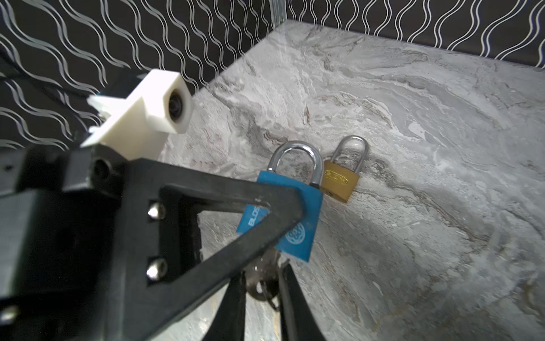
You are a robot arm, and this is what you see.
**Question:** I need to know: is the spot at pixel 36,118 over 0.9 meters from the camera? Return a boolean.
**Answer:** false

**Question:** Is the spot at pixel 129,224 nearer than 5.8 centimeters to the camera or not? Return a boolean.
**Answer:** false

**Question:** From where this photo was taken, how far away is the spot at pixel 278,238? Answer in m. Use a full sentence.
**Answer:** From the lens, the spot at pixel 278,238 is about 0.085 meters away.

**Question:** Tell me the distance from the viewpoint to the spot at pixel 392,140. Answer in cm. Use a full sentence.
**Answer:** Measured from the camera, the spot at pixel 392,140 is 31.9 centimeters away.

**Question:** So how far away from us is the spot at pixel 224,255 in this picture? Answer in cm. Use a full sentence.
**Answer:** The distance between the lens and the spot at pixel 224,255 is 7.9 centimeters.

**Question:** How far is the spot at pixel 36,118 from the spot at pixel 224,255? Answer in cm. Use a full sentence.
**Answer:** The estimated distance from the spot at pixel 224,255 to the spot at pixel 36,118 is 51.5 centimeters.

